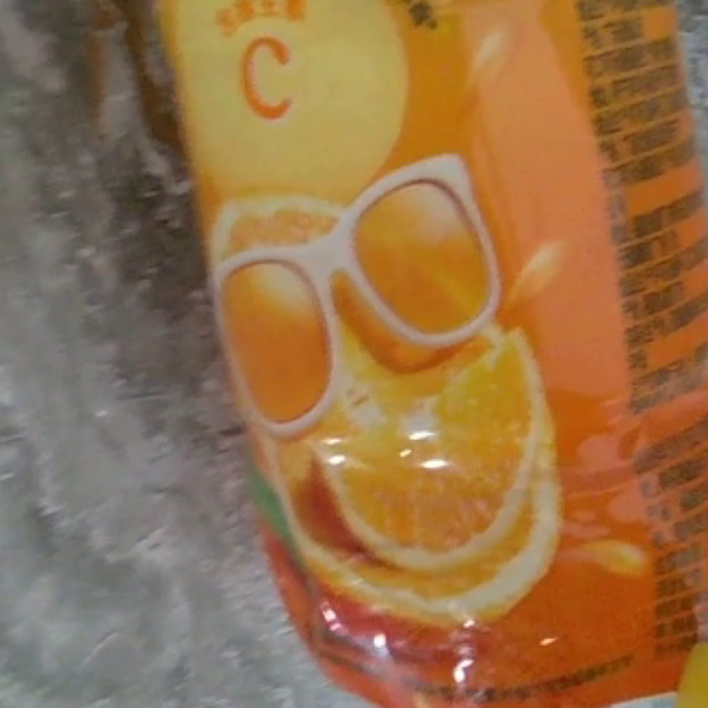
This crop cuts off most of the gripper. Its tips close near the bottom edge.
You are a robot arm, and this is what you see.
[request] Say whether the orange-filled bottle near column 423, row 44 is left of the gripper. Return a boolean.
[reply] False
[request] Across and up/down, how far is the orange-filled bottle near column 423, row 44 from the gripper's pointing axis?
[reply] 0.6 in right / 2.6 in up.
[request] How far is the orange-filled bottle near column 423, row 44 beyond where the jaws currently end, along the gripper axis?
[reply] 0.3 in.
